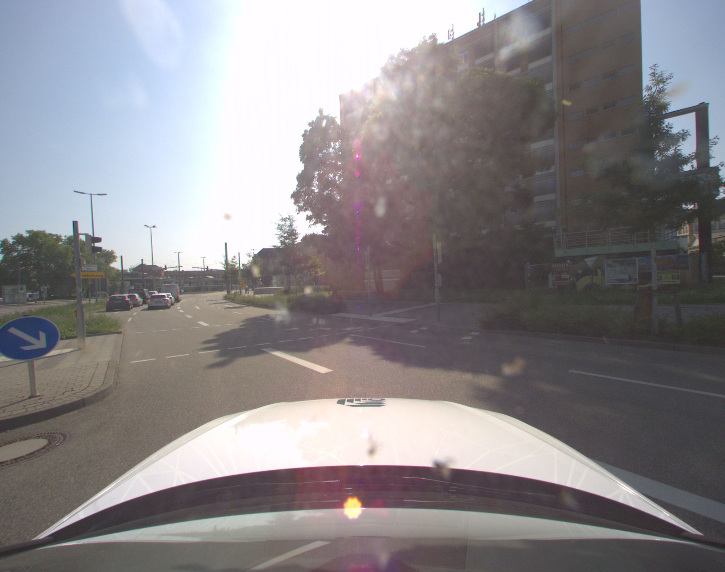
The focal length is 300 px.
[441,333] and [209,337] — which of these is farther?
[209,337]

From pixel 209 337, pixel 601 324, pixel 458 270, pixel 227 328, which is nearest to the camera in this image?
pixel 601 324

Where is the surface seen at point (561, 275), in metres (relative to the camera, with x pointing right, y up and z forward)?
(10.70, 0.56, 16.18)

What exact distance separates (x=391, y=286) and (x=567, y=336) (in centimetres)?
3151

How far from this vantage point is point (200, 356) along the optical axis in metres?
6.90

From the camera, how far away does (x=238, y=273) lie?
119ft

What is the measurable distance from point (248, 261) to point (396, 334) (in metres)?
25.9

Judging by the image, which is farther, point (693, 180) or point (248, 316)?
point (248, 316)

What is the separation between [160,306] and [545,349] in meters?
29.7

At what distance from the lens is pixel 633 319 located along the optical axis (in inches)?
291

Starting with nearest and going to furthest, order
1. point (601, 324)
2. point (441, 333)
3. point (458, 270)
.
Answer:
point (601, 324) → point (441, 333) → point (458, 270)

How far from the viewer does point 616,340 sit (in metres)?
7.11

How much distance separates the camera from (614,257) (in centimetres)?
1554

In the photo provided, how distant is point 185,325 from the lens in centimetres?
1346

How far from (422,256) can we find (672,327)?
48.0 feet

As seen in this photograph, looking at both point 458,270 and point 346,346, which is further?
point 458,270

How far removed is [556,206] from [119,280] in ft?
33.6

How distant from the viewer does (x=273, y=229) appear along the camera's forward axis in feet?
72.4

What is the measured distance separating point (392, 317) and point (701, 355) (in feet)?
31.0

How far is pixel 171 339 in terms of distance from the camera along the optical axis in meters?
9.56

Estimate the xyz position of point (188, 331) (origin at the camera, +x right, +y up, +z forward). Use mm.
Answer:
(-6717, -1747, 11297)

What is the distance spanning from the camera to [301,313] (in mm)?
18726

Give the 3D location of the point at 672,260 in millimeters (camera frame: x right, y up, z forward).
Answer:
(14061, 1129, 13738)
